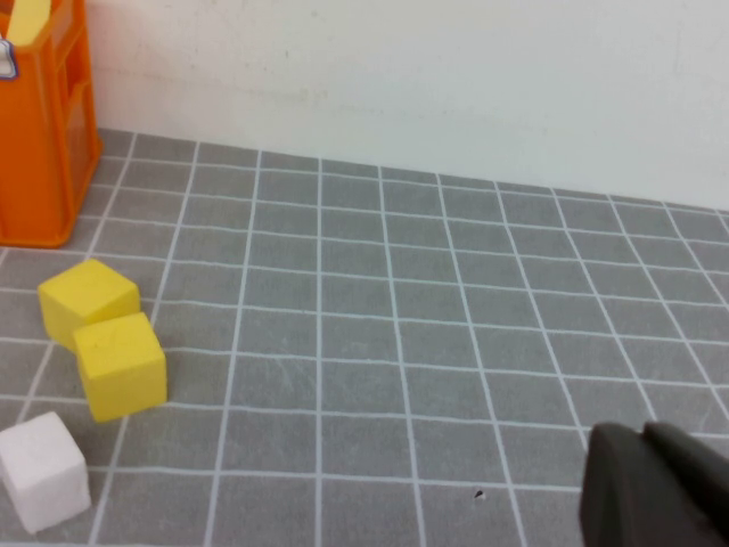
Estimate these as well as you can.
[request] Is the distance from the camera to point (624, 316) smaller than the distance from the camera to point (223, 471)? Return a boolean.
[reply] false
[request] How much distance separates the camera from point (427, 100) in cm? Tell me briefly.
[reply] I'd say 54.0 centimeters.
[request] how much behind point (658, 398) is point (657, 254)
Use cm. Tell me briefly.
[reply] 11.8 centimeters farther.
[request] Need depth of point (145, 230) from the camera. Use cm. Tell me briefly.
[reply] Close to 46.9 centimeters.
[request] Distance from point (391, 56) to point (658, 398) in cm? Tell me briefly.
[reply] About 30.2 centimeters.
